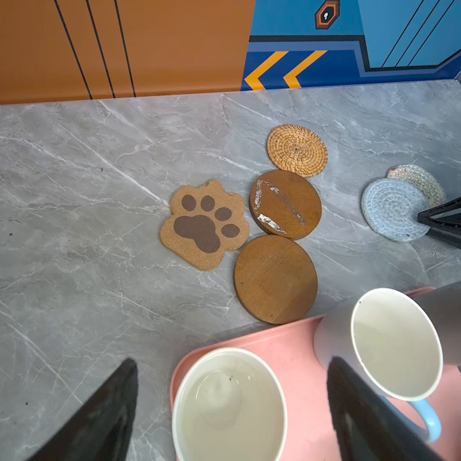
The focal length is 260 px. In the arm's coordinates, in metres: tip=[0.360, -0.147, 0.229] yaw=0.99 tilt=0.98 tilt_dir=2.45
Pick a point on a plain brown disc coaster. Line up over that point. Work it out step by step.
Plain brown disc coaster: pixel (275, 276)
Where the gripper would land: (202, 377)
Error right in the picture ~ 0.088 m
Error up in the picture ~ 0.107 m
Picture right, in the arm's axes = (cos(yaw), sin(yaw)) = (cos(0.99), sin(0.99)) = (0.549, 0.836)
Picture up, in the arm's axes = (-sin(yaw), cos(yaw)) = (-0.836, 0.549)
Move = error right * picture right + error up * picture up = 0.088 * (0.549, 0.836) + 0.107 * (-0.836, 0.549) = (-0.041, 0.132) m
Goal = tip + move = (0.360, -0.147) + (-0.041, 0.132) = (0.319, -0.015) m
Distance to move = sqrt((-0.041)**2 + 0.132**2) = 0.138 m
Lined up before moving (within 0.02 m)? 0.138 >= 0.02, so no
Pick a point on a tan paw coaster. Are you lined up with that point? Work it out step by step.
Tan paw coaster: pixel (206, 229)
Where the gripper would land: (202, 377)
Error right in the picture ~ -0.003 m
Error up in the picture ~ 0.164 m
Picture right, in the arm's axes = (cos(yaw), sin(yaw)) = (cos(0.99), sin(0.99)) = (0.549, 0.836)
Picture up, in the arm's axes = (-sin(yaw), cos(yaw)) = (-0.836, 0.549)
Move = error right * picture right + error up * picture up = -0.003 * (0.549, 0.836) + 0.164 * (-0.836, 0.549) = (-0.139, 0.088) m
Goal = tip + move = (0.360, -0.147) + (-0.139, 0.088) = (0.221, -0.059) m
Distance to move = sqrt((-0.139)**2 + 0.088**2) = 0.165 m
Lined up (within 0.02 m)? 0.165 >= 0.02, so no
